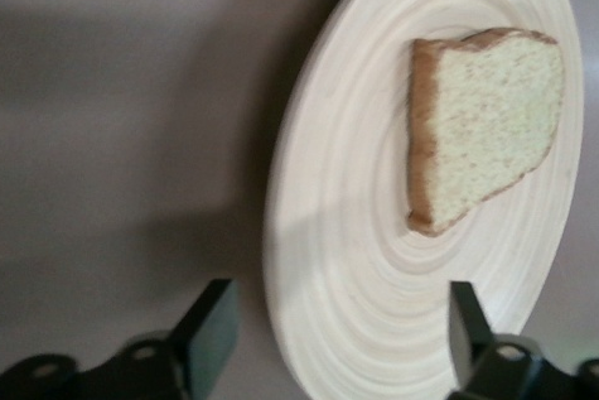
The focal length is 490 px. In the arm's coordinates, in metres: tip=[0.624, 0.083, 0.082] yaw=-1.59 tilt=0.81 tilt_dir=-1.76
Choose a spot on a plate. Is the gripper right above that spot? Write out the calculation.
Plate: pixel (358, 284)
Where the gripper would land: (265, 276)
Gap right in the image ≈ 0.067 m
Gap up in the image ≈ -0.036 m
Image right, in the arm's axes = (cos(yaw), sin(yaw)) = (cos(-1.59), sin(-1.59)) = (-0.019, -1.000)
Image up, in the arm's axes = (-sin(yaw), cos(yaw)) = (1.000, -0.019)
Move = gap right × image right + gap up × image up = 0.067 × (-0.019, -1.000) + (-0.036) × (1.000, -0.019) = (-0.037, -0.066) m
Target = tip + move = (0.624, 0.083) + (-0.037, -0.066) = (0.587, 0.017) m
Length of the move = √((-0.037)² + (-0.066)²) = 0.076 m
Lined up (within 0.02 m)? 0.076 ≥ 0.02, so no
